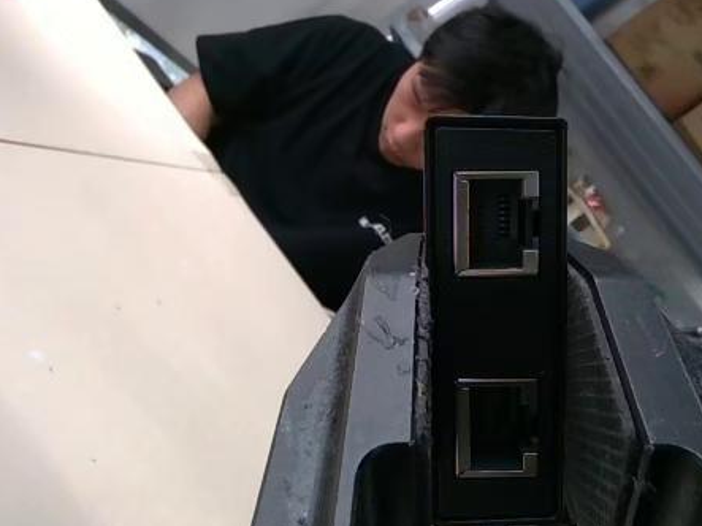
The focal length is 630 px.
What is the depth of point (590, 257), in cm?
8.3
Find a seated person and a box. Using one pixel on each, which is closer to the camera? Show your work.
Seated person: at (316, 129), depth: about 87.7 cm
Box: at (496, 319), depth: about 8.3 cm
Compare the depths: 8.3 < 87.7
Closer: box
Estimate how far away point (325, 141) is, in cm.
87.8
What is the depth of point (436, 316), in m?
0.083
